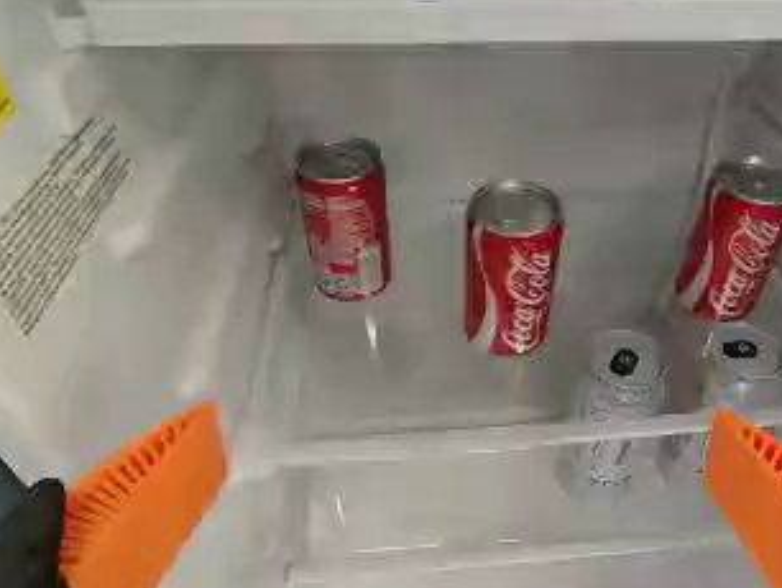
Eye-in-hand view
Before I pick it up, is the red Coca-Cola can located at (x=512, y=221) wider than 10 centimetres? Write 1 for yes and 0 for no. 0
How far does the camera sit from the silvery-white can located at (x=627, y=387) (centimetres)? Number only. 41.1
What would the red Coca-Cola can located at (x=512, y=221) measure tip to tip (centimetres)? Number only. 11.0
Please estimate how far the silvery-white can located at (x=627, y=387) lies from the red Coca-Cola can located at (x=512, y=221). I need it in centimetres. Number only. 14.9
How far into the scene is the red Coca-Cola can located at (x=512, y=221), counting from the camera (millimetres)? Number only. 345
